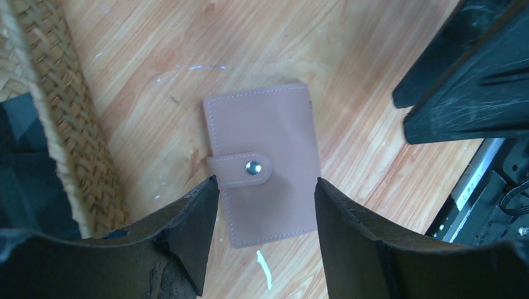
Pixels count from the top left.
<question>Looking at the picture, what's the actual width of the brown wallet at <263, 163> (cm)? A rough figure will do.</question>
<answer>7 cm.</answer>
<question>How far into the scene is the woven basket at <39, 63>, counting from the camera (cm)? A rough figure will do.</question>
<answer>13 cm.</answer>
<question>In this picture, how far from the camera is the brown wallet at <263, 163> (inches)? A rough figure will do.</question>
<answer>7 in.</answer>
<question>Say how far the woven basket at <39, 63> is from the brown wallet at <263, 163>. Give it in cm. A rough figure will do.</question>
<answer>13 cm.</answer>
